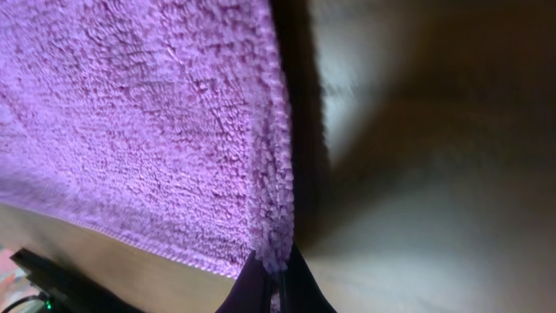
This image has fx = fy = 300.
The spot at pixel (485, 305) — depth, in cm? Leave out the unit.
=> 7.0
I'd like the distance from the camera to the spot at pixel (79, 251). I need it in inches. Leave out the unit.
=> 10.3
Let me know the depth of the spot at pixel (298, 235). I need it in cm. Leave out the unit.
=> 8.8
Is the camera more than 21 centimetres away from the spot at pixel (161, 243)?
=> nope
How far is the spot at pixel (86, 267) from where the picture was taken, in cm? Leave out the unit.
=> 28.6
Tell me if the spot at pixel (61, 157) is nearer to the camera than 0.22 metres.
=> yep
